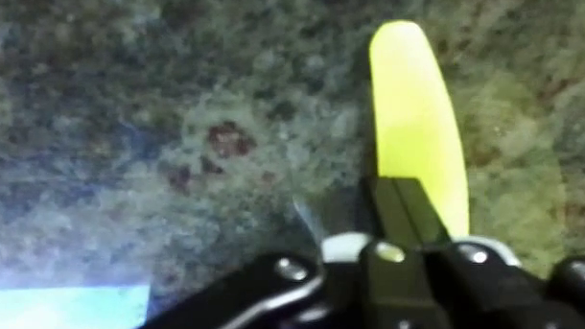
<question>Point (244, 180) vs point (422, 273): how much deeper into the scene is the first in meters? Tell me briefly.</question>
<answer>By about 0.046 m.</answer>
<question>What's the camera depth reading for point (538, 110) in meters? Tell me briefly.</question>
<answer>0.167 m from the camera.</answer>
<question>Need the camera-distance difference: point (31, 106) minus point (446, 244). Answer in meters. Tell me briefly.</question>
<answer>0.021 m.</answer>
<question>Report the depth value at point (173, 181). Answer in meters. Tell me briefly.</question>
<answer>Estimated at 0.168 m.</answer>
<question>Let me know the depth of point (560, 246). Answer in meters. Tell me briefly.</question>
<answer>0.187 m or so.</answer>
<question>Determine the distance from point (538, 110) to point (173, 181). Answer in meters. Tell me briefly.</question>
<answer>Roughly 0.087 m in a straight line.</answer>
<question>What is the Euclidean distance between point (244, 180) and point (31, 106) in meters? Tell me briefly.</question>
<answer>About 0.052 m, straight-line.</answer>
